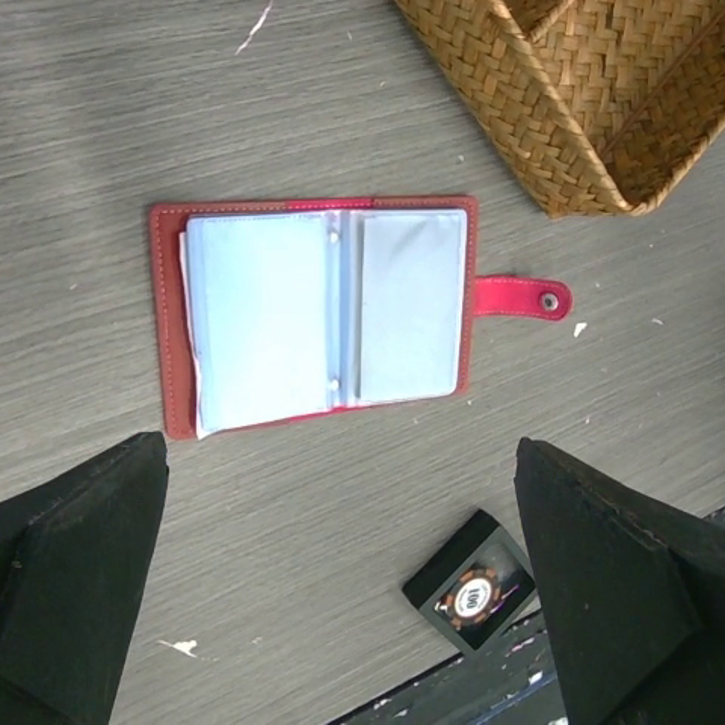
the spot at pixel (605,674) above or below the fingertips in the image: below
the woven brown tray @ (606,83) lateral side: right
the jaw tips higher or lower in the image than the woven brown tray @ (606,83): lower
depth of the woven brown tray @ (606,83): 13.4 in
